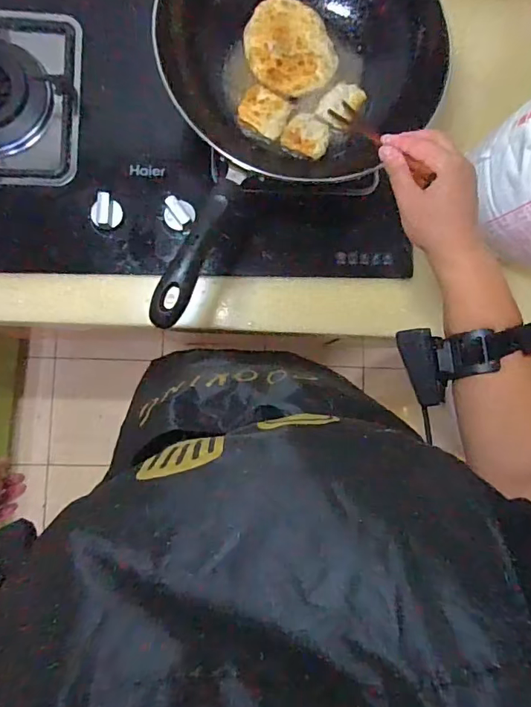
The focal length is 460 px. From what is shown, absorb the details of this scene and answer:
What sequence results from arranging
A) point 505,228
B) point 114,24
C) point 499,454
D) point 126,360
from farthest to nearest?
point 126,360
point 114,24
point 505,228
point 499,454

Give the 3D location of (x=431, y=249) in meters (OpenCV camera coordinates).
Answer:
(0.147, -0.093, 0.400)

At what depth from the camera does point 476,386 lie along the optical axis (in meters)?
0.382

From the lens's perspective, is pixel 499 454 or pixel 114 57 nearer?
pixel 499 454

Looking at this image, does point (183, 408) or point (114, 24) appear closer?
point (183, 408)

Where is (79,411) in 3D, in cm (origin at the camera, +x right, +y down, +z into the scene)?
(-53.4, 16.3, 135.6)

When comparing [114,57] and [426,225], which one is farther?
[114,57]

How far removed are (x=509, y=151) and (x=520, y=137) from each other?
20 millimetres

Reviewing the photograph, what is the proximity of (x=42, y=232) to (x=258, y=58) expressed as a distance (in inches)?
13.82

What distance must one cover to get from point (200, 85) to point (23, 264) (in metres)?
0.315

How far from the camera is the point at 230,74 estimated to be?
21.71 inches

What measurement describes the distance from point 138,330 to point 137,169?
0.839m

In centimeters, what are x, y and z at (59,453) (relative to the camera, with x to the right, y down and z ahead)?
(-57.8, 27.9, 133.8)

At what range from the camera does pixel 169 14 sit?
19.73 inches

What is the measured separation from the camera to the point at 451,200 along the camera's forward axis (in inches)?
15.08

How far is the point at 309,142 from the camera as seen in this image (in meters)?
0.556

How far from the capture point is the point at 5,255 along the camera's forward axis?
0.596 metres

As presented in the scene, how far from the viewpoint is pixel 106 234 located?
59.5 cm

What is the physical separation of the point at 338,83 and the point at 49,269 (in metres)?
0.442

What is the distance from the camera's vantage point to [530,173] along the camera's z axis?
0.465 m

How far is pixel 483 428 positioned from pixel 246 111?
44.5 cm

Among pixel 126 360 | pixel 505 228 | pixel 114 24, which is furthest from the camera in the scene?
pixel 126 360

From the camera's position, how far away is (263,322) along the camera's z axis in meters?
0.633
